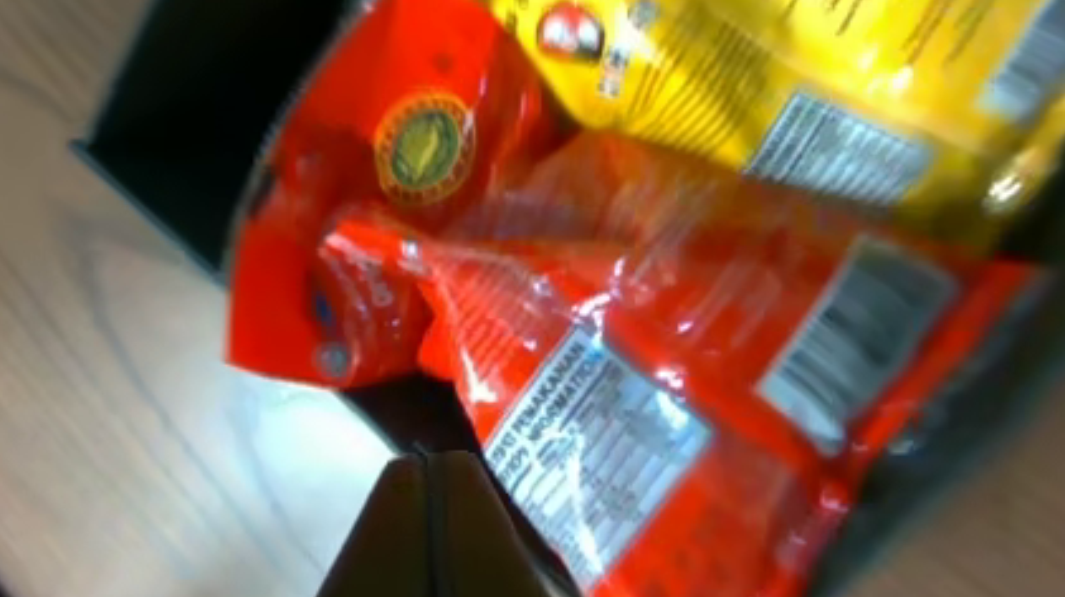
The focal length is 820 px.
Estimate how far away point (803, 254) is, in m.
0.153
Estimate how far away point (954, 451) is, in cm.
13.7
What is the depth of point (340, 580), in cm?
6.5
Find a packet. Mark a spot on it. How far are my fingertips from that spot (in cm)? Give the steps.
Where the fingertips would meet: at (418, 517), depth ≈ 9.5 cm
Packet: at (694, 337), depth ≈ 14.5 cm
Forward = object depth - fingertip depth = 14.5 - 9.5 = 5.0 cm
Right of the fingertips ≈ 4.9 cm
Down from the fingertips ≈ -1.3 cm
Distance = √(forward² + right² + down²) = √(5.0² + 4.9² + (-1.3)²) = 7.1 cm
